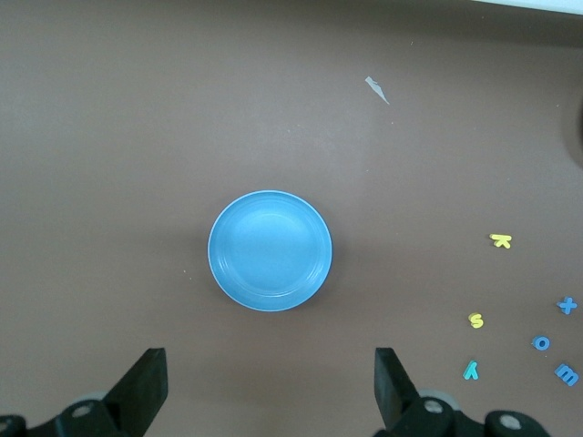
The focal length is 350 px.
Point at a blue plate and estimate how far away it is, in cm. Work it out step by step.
Pixel: (271, 249)
Edge pixels: (207, 251), (332, 251)
Size in the image = 332 − 207 = 125 px
True size ≈ 19.9 cm
Depth = focal length × true size ÷ size in the image = 350 × 19.9 ÷ 125 = 55.7 cm
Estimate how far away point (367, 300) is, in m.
0.599
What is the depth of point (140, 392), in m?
0.124
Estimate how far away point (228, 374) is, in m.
0.614
